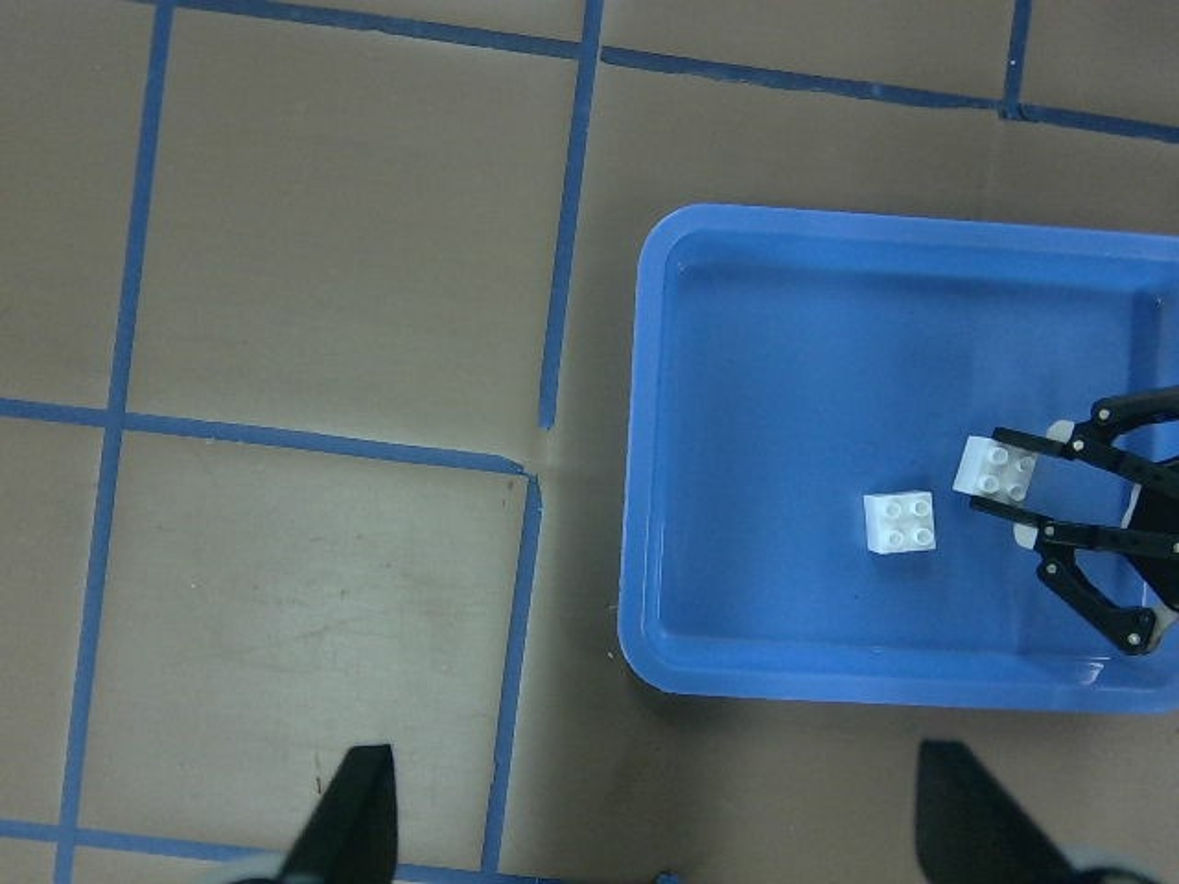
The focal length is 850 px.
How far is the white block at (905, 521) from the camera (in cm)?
47.7
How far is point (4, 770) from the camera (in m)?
0.481
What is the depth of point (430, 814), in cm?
48.9
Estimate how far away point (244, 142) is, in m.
0.481
